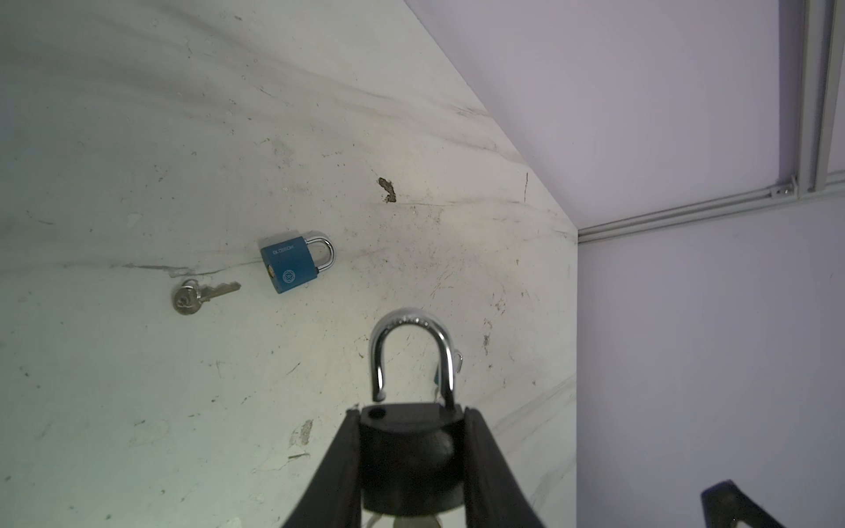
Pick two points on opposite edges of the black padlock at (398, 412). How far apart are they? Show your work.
Actual size ~ 3.1 cm
Opposite edges: (361, 412), (463, 412)
Size in pixels = 463 - 361 = 102 px
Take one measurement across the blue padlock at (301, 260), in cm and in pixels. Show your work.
Actual size ~ 3.6 cm
Opposite edges: (292, 239), (309, 280)
Size in pixels = sqrt((309 - 292)**2 + (280 - 239)**2) = 44 px
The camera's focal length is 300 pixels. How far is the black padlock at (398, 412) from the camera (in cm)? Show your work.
Distance from the camera = focal length * actual size / size in pixels = 300 * 3.1 / 102 = 9.1 cm
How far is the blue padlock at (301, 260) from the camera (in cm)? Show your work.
Distance from the camera = focal length * actual size / size in pixels = 300 * 3.6 / 44 = 24.5 cm
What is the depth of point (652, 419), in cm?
59.1
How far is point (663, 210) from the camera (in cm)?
69.6
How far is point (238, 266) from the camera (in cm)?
23.6
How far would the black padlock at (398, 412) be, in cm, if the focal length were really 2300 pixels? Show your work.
Distance from the camera = focal length * actual size / size in pixels = 2300 * 3.1 / 102 = 69.9 cm
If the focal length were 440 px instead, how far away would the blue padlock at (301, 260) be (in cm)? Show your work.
Distance from the camera = focal length * actual size / size in pixels = 440 * 3.6 / 44 = 36.0 cm
